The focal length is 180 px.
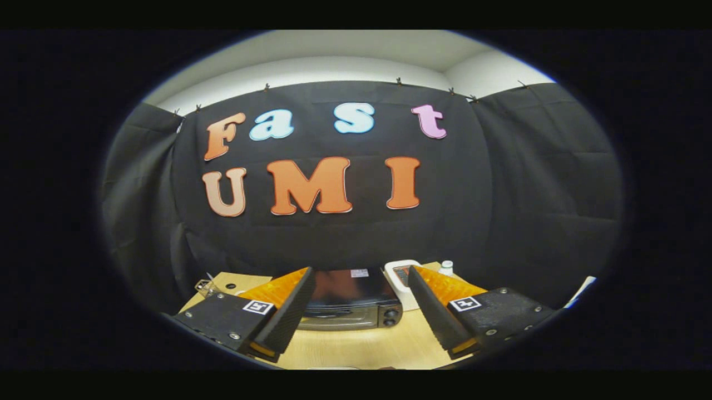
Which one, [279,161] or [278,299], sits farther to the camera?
[279,161]

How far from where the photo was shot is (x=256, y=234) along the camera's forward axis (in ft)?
2.592

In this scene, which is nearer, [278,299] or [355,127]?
[278,299]

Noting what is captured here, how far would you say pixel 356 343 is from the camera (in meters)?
0.362

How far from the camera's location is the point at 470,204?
93.5 cm

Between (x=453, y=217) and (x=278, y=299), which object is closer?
(x=278, y=299)

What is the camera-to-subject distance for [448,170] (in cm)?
89.9

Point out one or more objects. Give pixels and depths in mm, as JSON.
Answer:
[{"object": "small square white tag", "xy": [258, 306], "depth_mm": 72}]

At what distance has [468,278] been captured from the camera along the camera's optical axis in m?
0.978

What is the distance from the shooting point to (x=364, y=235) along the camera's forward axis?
0.860m

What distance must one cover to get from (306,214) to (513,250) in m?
1.197

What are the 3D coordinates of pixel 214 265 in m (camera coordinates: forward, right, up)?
(0.756, -0.860, -0.395)

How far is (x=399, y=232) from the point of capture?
0.883m

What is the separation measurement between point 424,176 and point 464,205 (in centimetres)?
32.6

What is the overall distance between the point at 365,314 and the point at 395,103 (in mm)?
1078

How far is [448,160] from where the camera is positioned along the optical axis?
2.935ft

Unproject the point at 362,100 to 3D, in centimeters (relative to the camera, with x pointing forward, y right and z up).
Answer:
(80.7, 1.2, 65.0)

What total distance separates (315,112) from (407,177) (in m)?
0.602
